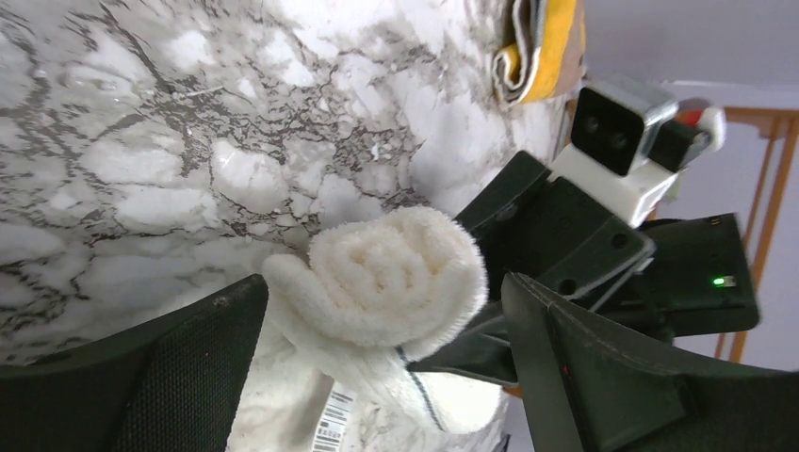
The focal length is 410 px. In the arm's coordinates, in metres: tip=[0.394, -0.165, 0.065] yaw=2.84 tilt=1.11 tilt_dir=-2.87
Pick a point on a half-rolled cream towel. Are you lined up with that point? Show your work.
Half-rolled cream towel: at (370, 306)
Where the gripper would land if lowered vertically: (324, 265)
Gap right in the picture ≈ -0.002 m
Gap up in the picture ≈ -0.011 m
Picture right, in the arm's axes = (cos(yaw), sin(yaw)) = (cos(2.84), sin(2.84)) = (-0.955, 0.297)
Picture up, in the arm's axes = (-sin(yaw), cos(yaw)) = (-0.297, -0.955)
Move = gap right · picture right + gap up · picture up = -0.002 · (-0.955, 0.297) + (-0.011) · (-0.297, -0.955) = (0.005, 0.010) m
Goal = tip + move = (0.394, -0.165) + (0.005, 0.010) = (0.399, -0.155) m
Distance to move = √(0.005² + 0.010²) = 0.011 m
Lined up (within 0.02 m)? 0.011 < 0.02, so yes
